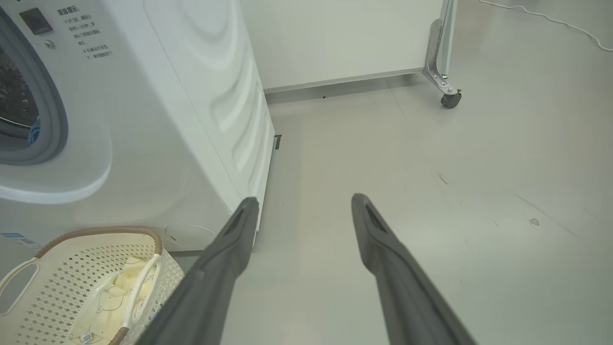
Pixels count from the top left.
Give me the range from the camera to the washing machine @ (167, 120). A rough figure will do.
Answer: approximately 275 millimetres
